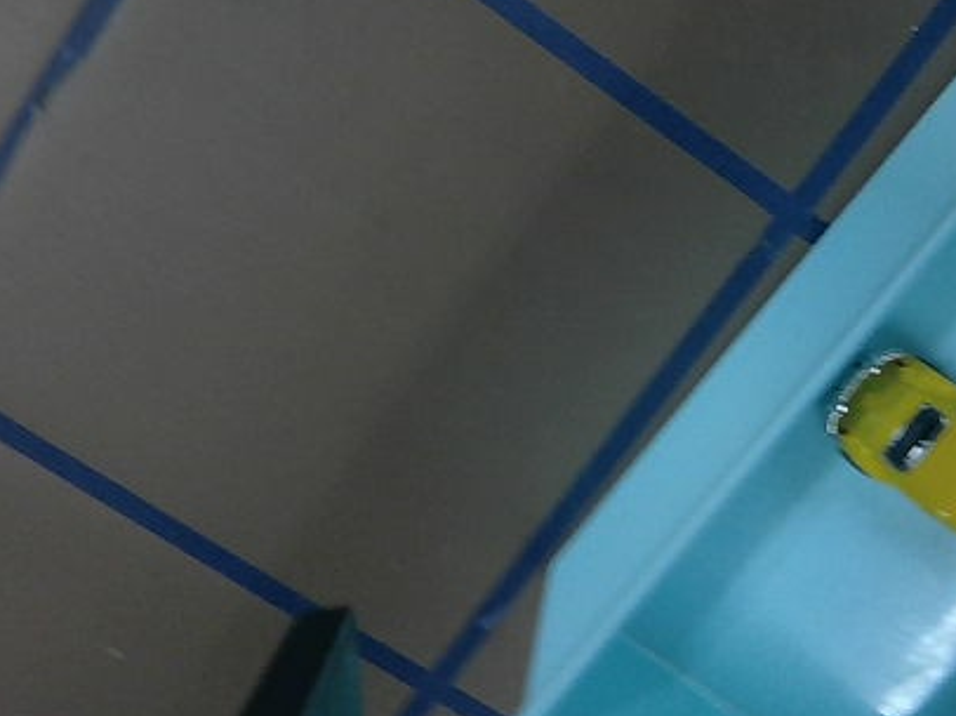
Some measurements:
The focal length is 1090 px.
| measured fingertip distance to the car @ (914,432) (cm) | 23.9 |
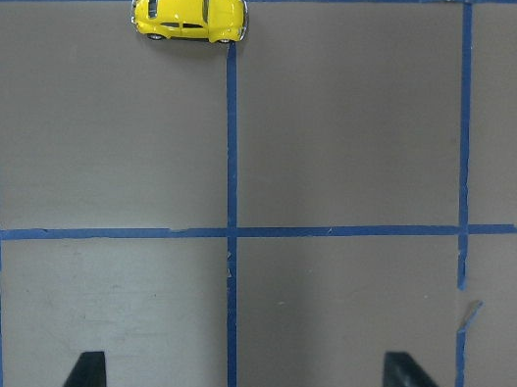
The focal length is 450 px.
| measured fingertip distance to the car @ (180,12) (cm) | 35.0 |
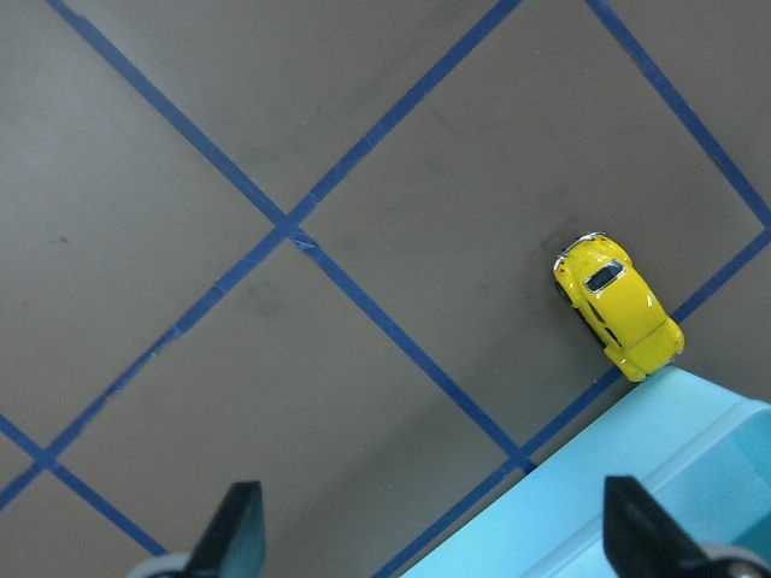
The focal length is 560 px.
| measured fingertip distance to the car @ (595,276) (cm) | 23.7 |
